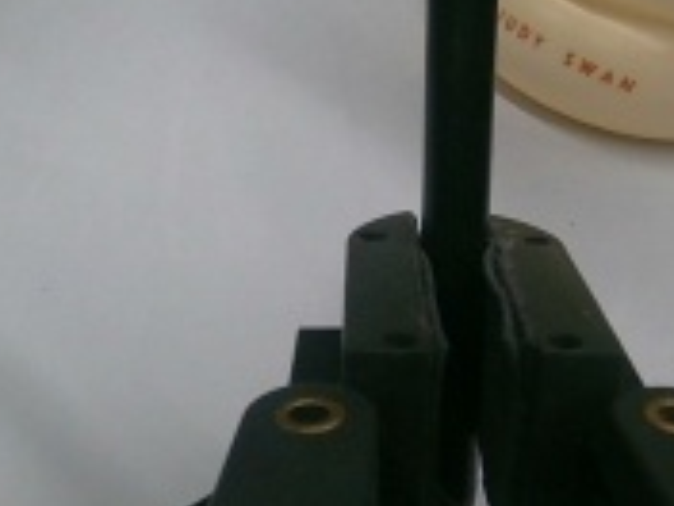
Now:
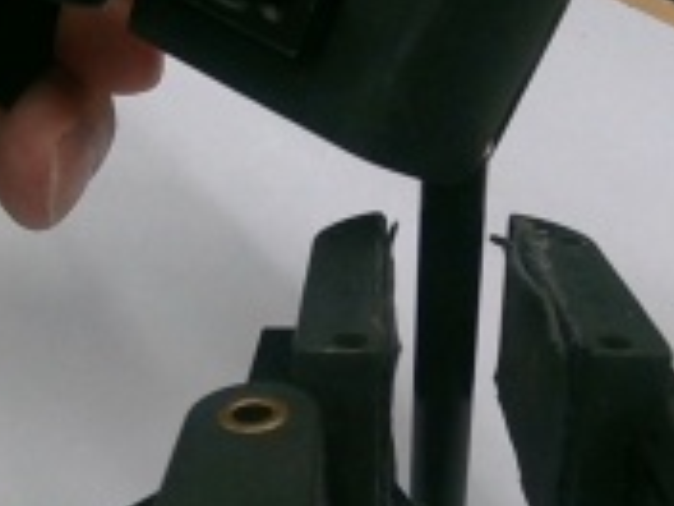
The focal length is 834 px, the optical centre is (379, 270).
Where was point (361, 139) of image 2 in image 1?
moved
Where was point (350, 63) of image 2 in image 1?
moved
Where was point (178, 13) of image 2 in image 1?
moved
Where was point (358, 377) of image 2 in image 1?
on the gripper
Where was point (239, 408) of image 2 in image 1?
on the gripper
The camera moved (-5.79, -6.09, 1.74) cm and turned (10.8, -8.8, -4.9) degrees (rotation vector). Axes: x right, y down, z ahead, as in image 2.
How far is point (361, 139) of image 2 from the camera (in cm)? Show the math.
Match in image 1: it moved, so can't triangulate
Depth by eye ≈ 9.0 cm
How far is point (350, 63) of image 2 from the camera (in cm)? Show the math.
Match in image 1: it moved, so can't triangulate
Depth by eye ≈ 8.8 cm
